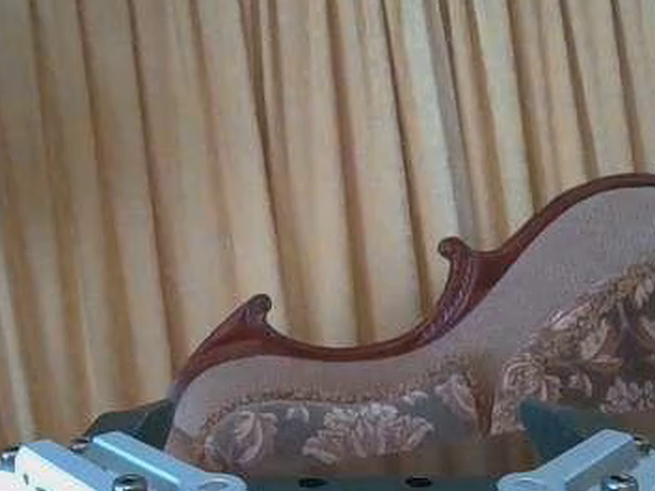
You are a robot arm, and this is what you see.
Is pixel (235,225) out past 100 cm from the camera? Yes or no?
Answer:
yes
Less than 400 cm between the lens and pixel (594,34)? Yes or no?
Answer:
yes
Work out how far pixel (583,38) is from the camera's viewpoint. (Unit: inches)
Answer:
105.6 in
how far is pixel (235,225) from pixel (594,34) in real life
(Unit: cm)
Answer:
147.8 cm
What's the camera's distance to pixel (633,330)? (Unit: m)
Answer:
1.824 m
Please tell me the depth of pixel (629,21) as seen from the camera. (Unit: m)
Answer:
2.689 m
